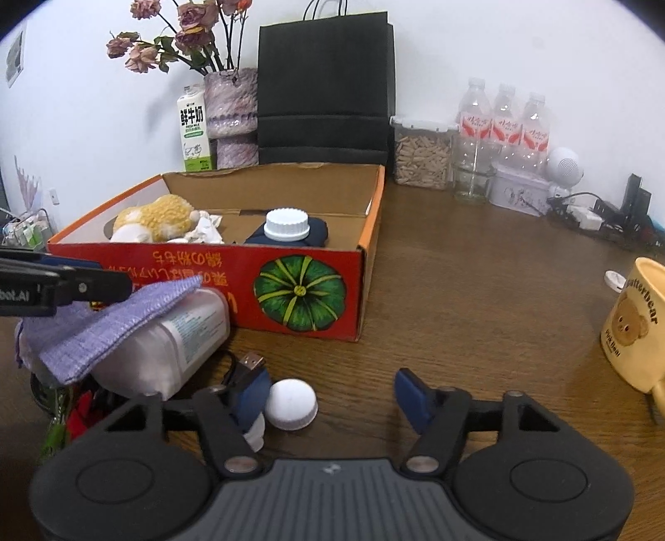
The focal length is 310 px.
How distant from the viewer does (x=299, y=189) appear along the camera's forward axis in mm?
376

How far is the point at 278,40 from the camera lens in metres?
0.413

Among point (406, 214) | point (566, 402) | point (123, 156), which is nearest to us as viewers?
point (566, 402)

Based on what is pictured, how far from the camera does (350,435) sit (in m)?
0.154

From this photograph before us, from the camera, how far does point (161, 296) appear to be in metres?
0.146

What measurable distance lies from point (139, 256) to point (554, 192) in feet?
2.070

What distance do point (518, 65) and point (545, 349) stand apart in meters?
0.559

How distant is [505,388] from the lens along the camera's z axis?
0.172m

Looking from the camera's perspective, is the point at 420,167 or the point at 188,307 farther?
the point at 420,167

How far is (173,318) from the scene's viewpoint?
14.9 centimetres

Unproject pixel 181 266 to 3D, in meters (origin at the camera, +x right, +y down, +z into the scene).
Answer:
(-0.104, -0.023, 0.193)

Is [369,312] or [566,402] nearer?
[566,402]

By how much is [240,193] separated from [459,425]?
0.402 meters

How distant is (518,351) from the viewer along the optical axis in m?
0.197

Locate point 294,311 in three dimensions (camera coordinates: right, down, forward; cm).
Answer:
(-2.5, 0.7, 19.9)

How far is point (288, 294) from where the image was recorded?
191 mm

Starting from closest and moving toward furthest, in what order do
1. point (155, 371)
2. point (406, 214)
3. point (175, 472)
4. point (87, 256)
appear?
point (175, 472) → point (155, 371) → point (87, 256) → point (406, 214)

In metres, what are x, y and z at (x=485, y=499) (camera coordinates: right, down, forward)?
(0.028, 0.036, 0.042)

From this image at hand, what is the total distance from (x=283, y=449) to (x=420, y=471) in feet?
0.365

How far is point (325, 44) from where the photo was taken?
0.399 metres

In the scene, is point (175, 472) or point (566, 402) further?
point (566, 402)

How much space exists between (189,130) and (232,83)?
17.1cm

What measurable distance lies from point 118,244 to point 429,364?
242 millimetres
